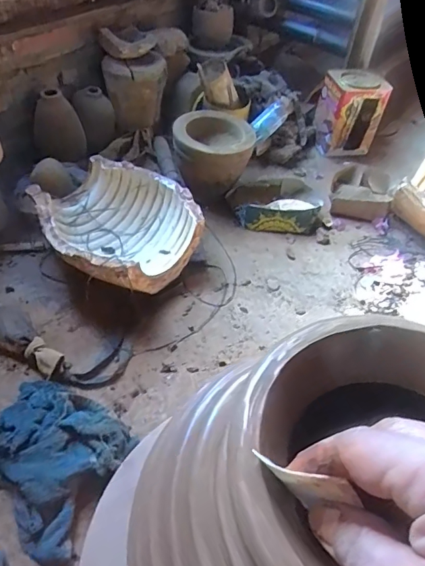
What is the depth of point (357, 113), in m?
1.389
